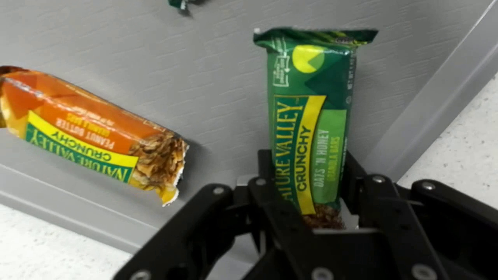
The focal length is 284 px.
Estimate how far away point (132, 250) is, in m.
0.222
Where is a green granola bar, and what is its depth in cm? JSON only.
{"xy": [311, 97], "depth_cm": 12.3}
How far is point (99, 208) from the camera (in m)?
0.223
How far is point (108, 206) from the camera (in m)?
0.225
